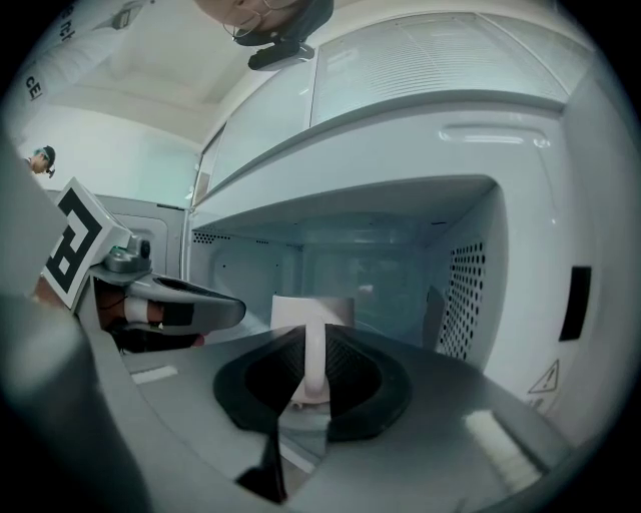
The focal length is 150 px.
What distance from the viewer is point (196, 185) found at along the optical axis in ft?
6.321

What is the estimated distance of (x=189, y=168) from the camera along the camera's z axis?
179.3 cm

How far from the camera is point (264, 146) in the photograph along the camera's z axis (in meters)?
0.730

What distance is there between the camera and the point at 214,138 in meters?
1.620

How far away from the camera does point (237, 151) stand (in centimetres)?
95.3
